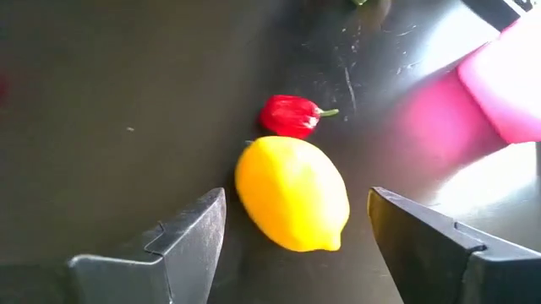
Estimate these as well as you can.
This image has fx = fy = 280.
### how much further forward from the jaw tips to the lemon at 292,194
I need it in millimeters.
23 millimeters

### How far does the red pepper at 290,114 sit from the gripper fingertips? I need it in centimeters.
8.0 centimeters

